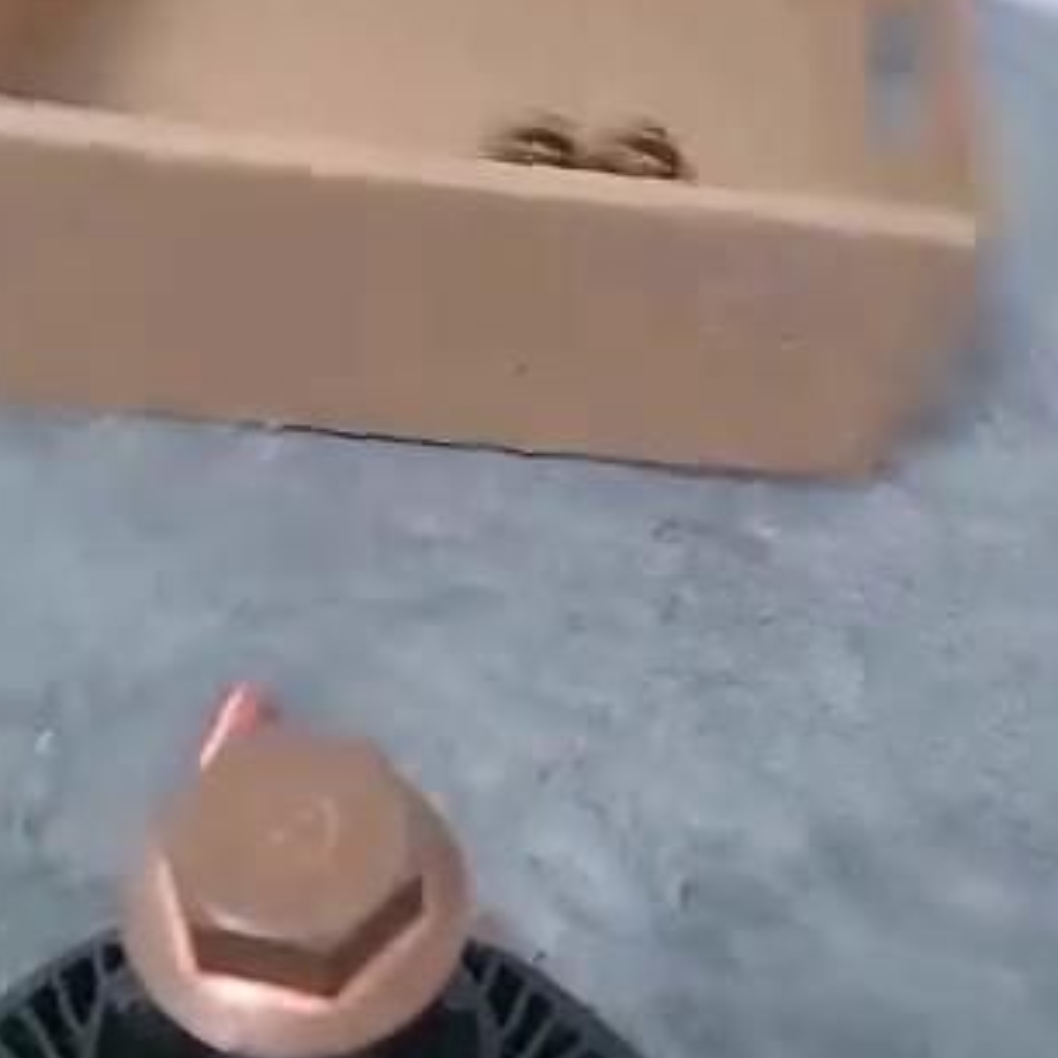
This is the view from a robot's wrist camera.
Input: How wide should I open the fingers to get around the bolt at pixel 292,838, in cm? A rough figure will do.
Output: 2 centimetres
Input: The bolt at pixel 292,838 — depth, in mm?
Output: 106 millimetres
